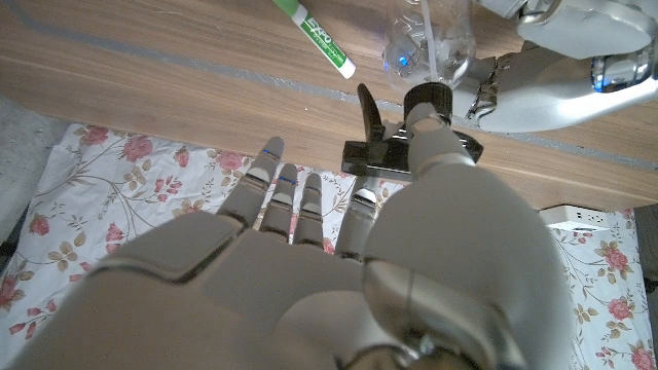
Q1. How far is the spot at (68, 247) from me, looking through this camera?
A) 22cm
B) 45cm
A1. B

Q2. Find the distance between the spot at (231, 74) and the camera.
A) 107cm
B) 193cm
C) 33cm
D) 60cm
A2. C

Q3. Can you tell if the spot at (282, 23) is closer to the camera than the spot at (181, 119)?
A) No
B) Yes
A3. B

Q4. Could you tell me how far apart the spot at (231, 74) and the spot at (206, 47) really are? In cm, please. A rough figure will do.
A4. 4cm

